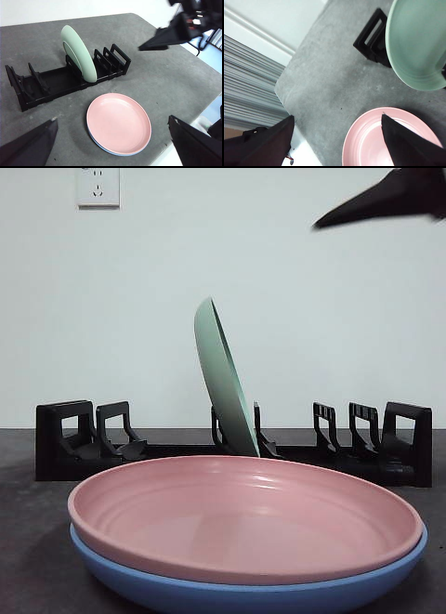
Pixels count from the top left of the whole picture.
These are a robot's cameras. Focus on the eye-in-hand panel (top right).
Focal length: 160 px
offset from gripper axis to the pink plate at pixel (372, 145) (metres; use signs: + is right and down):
(+0.075, +0.182)
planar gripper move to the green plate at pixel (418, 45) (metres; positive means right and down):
(+0.135, -0.035)
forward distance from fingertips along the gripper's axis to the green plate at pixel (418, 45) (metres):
0.164
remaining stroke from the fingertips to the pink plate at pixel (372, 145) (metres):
0.167
